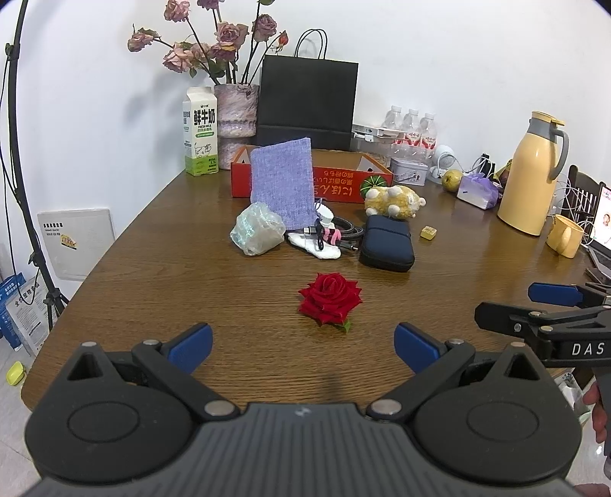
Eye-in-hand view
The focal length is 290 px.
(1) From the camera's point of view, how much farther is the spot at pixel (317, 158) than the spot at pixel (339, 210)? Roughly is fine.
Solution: 0.20 meters
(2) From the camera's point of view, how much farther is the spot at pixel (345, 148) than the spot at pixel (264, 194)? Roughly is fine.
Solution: 0.32 meters
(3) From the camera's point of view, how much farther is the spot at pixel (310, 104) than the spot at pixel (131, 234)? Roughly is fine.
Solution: 0.28 meters
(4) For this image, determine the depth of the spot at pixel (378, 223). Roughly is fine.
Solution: 0.42 meters
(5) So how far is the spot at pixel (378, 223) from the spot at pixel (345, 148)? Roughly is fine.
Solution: 0.39 meters
